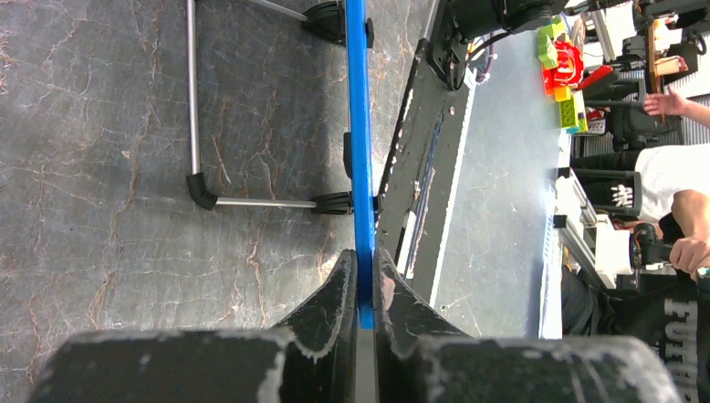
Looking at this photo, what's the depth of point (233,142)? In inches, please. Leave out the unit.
11.1
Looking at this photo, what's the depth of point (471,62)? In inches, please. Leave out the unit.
22.2
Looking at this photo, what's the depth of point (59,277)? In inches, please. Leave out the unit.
8.1
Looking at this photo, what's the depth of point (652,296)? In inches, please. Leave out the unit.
36.7
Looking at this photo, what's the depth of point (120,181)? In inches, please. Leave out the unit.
9.0
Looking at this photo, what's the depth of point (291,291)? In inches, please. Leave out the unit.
12.2
